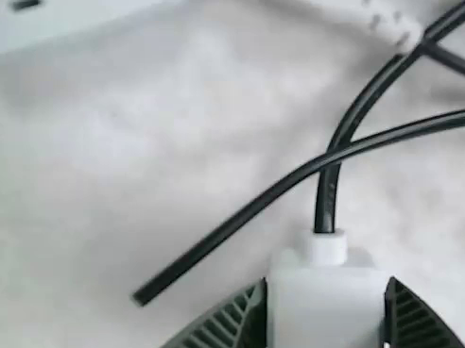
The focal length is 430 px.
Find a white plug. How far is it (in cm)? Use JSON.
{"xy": [327, 285], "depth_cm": 10.7}
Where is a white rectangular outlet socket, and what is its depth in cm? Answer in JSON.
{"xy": [28, 18], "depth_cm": 8.5}
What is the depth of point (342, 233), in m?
0.112
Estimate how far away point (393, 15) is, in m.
0.103
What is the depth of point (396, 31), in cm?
10.5
